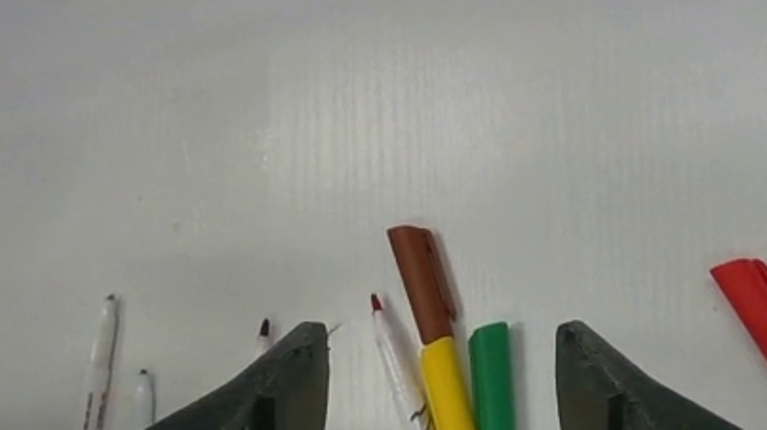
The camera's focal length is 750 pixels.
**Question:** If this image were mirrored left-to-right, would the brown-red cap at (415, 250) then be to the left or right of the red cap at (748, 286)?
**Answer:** right

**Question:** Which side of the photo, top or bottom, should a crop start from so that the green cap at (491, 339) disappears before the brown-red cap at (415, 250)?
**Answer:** bottom

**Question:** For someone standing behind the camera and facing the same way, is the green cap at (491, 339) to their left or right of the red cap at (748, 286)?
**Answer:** left

